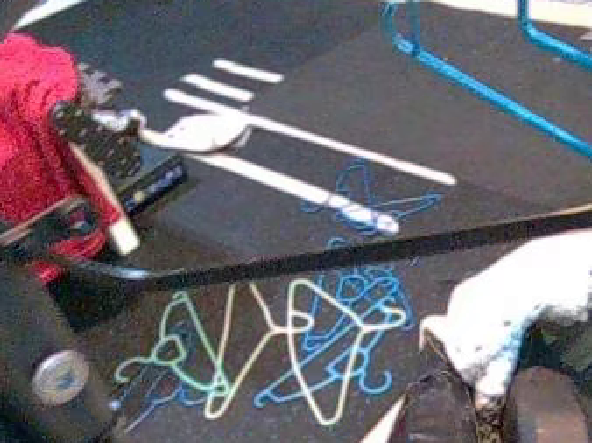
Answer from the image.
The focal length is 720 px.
Estimate depth: the point at (102, 151). Give it in meters. Answer: 1.24 meters
What is the distance between the camera and the point at (27, 81)? Give it in meters. Answer: 1.28 meters
Quick one: depth of the point at (282, 375)? Give it in meters. Answer: 1.21 meters
camera to the point at (27, 139) distance pls
Give it in meters. Answer: 1.26 meters
Would you say the point at (60, 128) sits under 3 meters away from the camera? Write 1 for yes and 0 for no. Answer: 1
Is the camera more than 0.6 meters away from the point at (56, 98)? Write 1 for yes and 0 for no. Answer: 1
